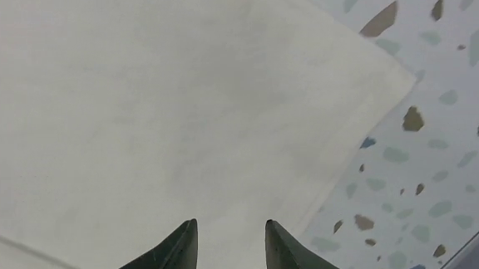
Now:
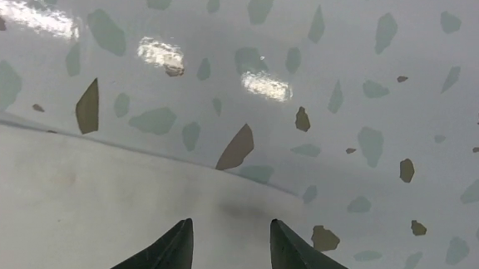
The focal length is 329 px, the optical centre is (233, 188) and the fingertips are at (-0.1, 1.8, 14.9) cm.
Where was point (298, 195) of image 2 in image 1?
[413, 72]
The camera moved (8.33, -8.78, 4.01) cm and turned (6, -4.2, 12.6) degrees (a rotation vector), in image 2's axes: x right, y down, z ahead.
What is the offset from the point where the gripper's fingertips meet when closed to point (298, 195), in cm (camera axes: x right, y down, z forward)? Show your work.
Match in image 1: (413, 72)
Lens distortion: small
Corrected for the turn = (413, 72) rotated by (-6, 4.2, -12.6) degrees = (411, 67)
Shift in y = 67 − 195 = -128 px
Pixels from centre = 67 − 188 = -121 px
Depth = (focal length × move down − pixels from centre × move ahead) ÷ shift = (329 × (-8.78) − (-121) × 4.01) ÷ (-128) = (-2888.62 − (-485.21)) ÷ (-128) = -2403.41 ÷ (-128) = 18.8 cm
Right of the camera = (x − centre x) × depth ÷ focal length = (298 − 233) × 18.8 ÷ 329 = 3.7 cm
Down from the camera = (y − centre y) × depth ÷ focal length = (195 − 188) × 18.8 ÷ 329 = 0.4 cm
From the fingertips = (right, down, depth) − fingertips = (3.7, 0.4, 18.8) − (-0.1, 1.8, 14.9) = (3.8, -1.4, 3.9) cm
If I closed now, would that point be between the fingertips? no
